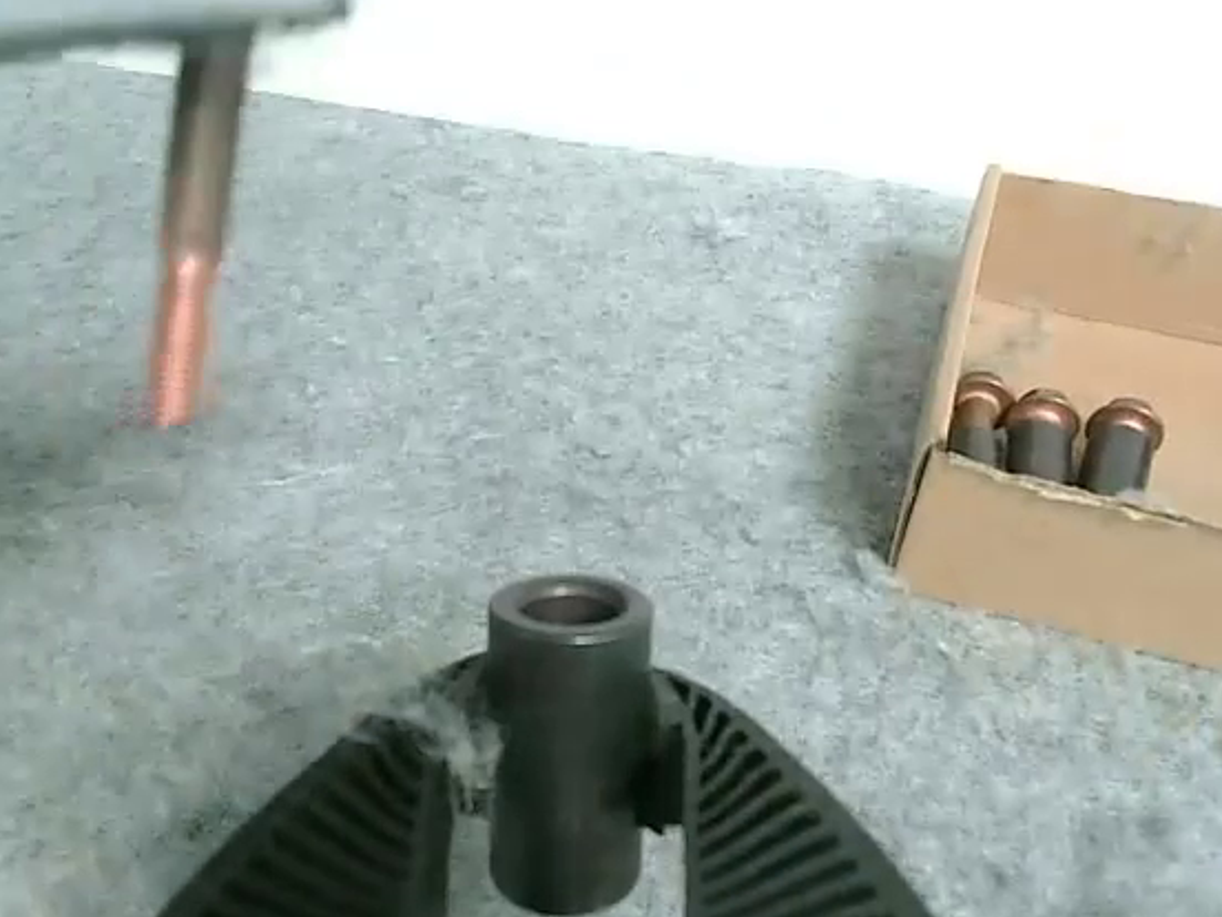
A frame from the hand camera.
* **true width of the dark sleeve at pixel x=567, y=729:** 18 millimeters.
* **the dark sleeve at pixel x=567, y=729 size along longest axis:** 40 millimeters.
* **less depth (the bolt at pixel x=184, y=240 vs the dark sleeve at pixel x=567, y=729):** The dark sleeve.
